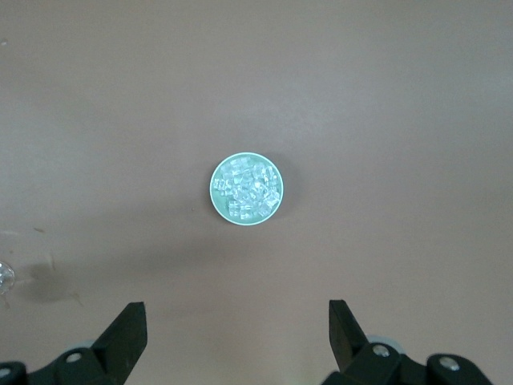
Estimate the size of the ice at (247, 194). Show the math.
Actual span ≈ 11.4 cm
Endpoints: (241, 158), (251, 218)
Span in pixels = √((251 − 241)² + (218 − 158)²) = 61 px
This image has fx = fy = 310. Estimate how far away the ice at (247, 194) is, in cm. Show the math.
Distance = focal length × actual span ÷ span in pixels = 310 × 11.4 ÷ 61 = 57.9 cm
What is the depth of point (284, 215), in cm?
63.2
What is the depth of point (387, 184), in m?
0.63
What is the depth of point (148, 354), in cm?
66.1
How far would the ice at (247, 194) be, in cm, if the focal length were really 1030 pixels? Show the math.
Distance = focal length × actual span ÷ span in pixels = 1030 × 11.4 ÷ 61 = 192.5 cm
